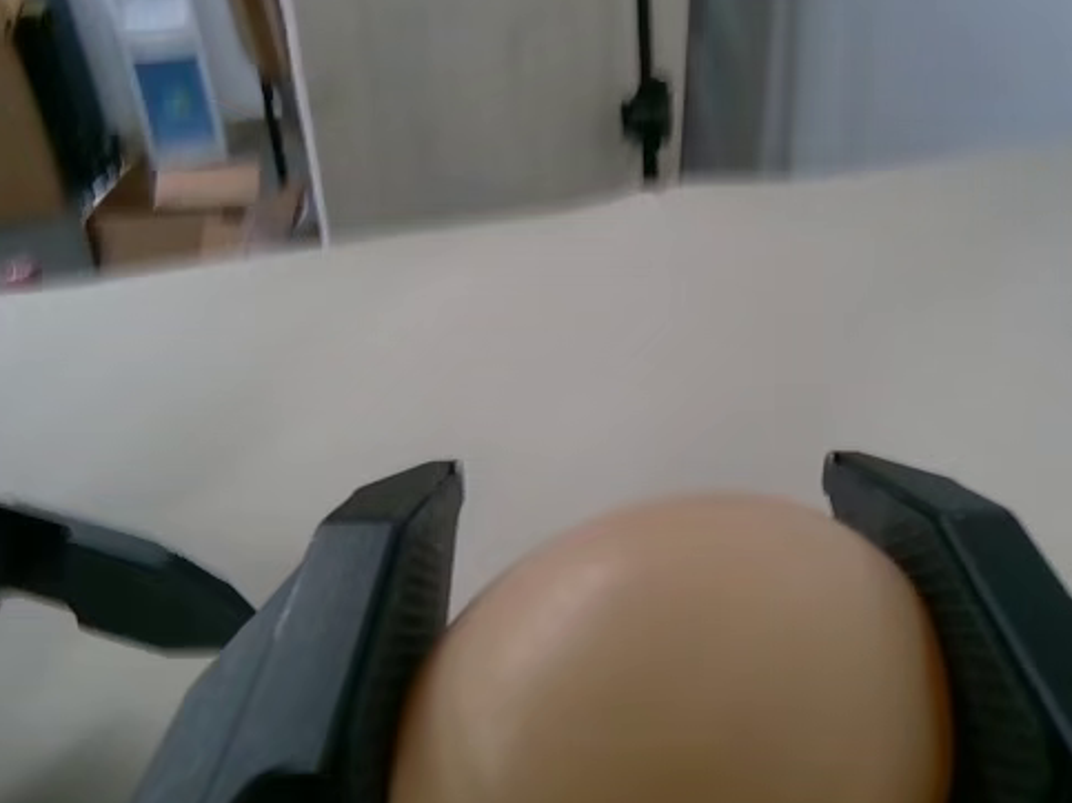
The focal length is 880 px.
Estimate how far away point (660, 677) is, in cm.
6.1
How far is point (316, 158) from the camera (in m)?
0.89
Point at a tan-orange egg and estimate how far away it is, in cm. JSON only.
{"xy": [678, 739], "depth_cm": 6.0}
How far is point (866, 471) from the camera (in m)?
0.09
